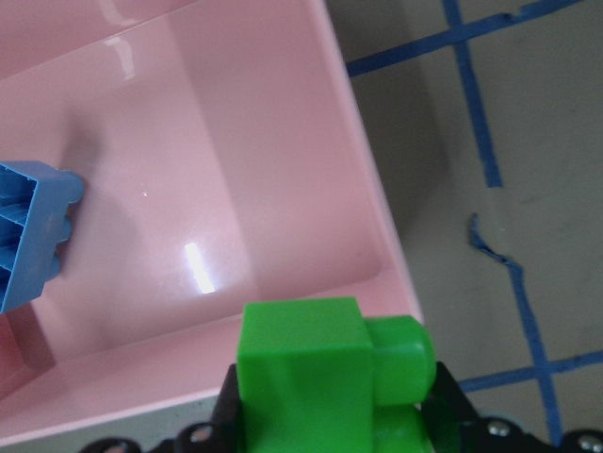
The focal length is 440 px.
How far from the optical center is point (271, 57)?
277 millimetres

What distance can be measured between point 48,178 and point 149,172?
6.1cm

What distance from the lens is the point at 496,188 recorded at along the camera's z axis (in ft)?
0.898

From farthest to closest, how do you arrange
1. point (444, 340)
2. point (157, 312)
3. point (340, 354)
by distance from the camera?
point (157, 312)
point (444, 340)
point (340, 354)

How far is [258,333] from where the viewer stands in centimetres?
13.1

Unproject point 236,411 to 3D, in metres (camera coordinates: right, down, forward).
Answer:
(-0.019, 0.051, 0.122)

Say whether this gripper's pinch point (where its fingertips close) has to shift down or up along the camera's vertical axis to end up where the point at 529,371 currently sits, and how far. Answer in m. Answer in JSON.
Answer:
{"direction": "down", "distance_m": 0.037}

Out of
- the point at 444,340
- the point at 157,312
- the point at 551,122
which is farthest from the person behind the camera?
the point at 157,312

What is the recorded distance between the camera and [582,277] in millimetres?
275

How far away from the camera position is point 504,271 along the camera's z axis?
0.280 metres

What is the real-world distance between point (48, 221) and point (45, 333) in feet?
0.329

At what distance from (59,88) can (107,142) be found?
0.159ft

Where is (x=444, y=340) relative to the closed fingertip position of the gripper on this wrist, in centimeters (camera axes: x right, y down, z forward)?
(8.1, 1.8, 13.0)

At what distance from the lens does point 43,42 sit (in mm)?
277

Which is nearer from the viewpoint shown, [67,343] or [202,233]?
[202,233]

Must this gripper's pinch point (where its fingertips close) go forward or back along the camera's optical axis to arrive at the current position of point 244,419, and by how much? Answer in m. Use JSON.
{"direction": "back", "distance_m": 0.030}

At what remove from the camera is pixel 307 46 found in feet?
0.898

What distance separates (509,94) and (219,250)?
20.9cm

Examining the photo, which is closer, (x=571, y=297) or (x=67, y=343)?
(x=571, y=297)

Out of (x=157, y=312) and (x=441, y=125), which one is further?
(x=157, y=312)

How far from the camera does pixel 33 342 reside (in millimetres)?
326

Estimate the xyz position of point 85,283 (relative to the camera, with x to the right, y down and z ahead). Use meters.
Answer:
(-0.157, 0.041, 0.316)

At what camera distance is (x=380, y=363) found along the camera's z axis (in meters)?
0.130

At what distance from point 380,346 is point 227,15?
0.769 feet

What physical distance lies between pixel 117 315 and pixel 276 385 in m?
0.229

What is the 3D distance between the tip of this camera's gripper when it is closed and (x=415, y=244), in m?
0.146

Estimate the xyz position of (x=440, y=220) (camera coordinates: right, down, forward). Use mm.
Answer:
(88, -4, 281)
